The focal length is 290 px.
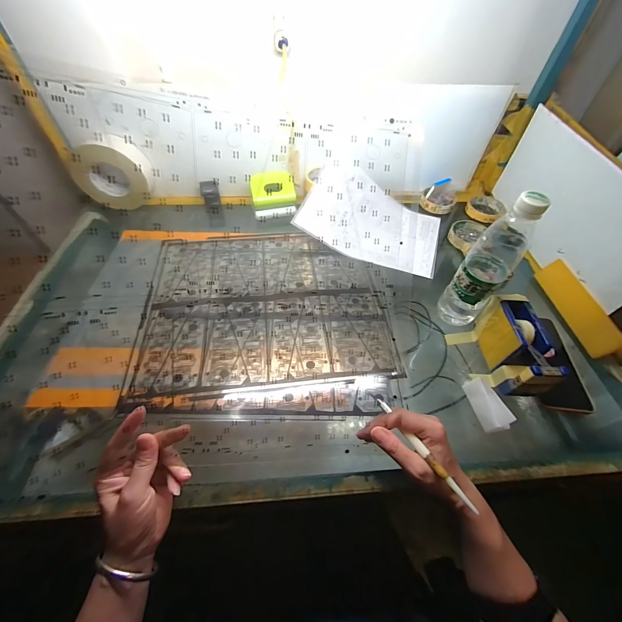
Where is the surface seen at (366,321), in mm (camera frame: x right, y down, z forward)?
(95, 19, 501)

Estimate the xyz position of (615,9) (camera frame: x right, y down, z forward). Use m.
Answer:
(0.639, -0.633, 0.612)

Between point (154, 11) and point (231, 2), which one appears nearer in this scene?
point (154, 11)

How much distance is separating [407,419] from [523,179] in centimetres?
63.5

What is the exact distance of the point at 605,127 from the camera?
25.92 inches

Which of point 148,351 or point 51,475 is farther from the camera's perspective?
point 51,475

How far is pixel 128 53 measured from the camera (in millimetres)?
639

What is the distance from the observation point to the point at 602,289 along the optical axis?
1.599 feet

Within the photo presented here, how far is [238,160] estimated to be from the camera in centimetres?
25.9

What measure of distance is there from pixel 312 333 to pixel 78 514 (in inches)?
14.34

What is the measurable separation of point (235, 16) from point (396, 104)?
466 millimetres

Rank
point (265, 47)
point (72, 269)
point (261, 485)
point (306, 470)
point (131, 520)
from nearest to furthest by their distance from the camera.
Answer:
point (131, 520), point (261, 485), point (306, 470), point (72, 269), point (265, 47)

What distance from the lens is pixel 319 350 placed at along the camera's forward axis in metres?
0.463

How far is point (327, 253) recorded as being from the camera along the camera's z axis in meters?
0.611

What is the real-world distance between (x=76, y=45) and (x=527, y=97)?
3.073ft

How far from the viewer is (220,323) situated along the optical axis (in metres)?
0.490

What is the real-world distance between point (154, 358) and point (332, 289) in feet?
1.045

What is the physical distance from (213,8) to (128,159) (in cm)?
43.5

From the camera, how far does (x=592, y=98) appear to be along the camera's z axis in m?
0.684

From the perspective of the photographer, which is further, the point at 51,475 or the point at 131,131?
the point at 131,131

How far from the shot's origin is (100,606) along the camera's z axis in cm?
27.0

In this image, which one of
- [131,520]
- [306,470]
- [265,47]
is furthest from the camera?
[265,47]

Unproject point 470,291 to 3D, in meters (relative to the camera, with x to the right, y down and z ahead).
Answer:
(0.237, -0.029, 0.433)
